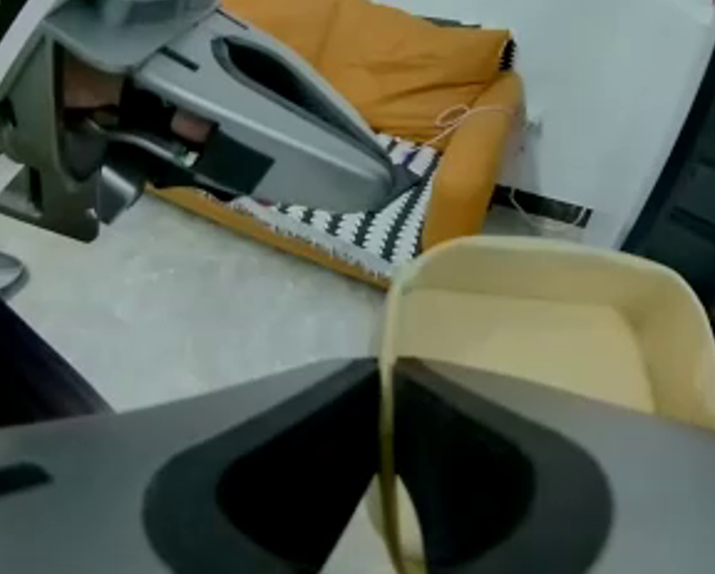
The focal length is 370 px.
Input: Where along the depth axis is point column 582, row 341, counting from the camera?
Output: around 166 millimetres
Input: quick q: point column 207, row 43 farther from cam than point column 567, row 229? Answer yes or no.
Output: no
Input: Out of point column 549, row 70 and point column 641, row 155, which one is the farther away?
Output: point column 549, row 70
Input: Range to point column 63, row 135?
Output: around 104 millimetres
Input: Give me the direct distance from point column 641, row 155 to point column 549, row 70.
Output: around 359 millimetres
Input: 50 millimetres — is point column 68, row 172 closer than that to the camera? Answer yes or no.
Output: no
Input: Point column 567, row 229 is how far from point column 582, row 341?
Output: around 1255 millimetres
